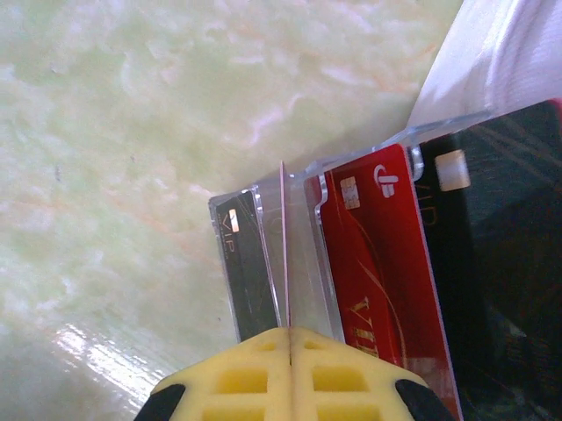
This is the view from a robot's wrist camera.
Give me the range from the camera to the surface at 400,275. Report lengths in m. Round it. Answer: 0.10m.
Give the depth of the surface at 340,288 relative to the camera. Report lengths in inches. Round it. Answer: 5in.
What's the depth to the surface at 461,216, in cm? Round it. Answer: 10cm.
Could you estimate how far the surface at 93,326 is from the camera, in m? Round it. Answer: 0.19m.
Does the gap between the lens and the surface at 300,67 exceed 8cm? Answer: Yep.
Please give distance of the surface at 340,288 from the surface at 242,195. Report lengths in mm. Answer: 60mm.
